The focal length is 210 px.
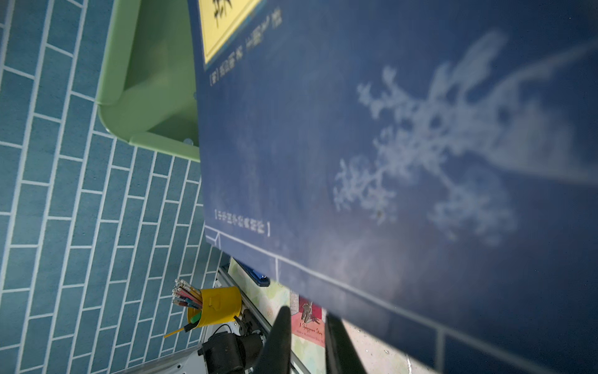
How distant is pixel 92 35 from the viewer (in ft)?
1.43

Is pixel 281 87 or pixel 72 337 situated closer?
pixel 281 87

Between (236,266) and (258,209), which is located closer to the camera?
(258,209)

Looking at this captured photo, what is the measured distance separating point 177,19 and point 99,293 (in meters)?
0.69

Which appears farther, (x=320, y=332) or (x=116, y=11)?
(x=320, y=332)

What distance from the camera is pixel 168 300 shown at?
655 mm

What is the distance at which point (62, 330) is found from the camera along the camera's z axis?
504 mm

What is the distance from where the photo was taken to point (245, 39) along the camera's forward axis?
7.7cm

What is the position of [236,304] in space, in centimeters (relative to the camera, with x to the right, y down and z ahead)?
(-19.3, 29.1, 60.4)

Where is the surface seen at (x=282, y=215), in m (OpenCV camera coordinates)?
(-0.007, 0.007, 0.074)

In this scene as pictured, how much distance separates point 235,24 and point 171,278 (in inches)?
29.34

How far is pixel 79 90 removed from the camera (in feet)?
1.44

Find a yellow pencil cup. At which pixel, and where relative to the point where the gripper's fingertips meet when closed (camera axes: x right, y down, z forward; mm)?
[215,305], offset (-235, 223, 467)

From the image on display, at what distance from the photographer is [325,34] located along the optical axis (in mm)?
53

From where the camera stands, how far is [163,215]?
594 mm

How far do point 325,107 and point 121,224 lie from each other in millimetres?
676

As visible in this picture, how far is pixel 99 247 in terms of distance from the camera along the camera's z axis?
1.692 ft
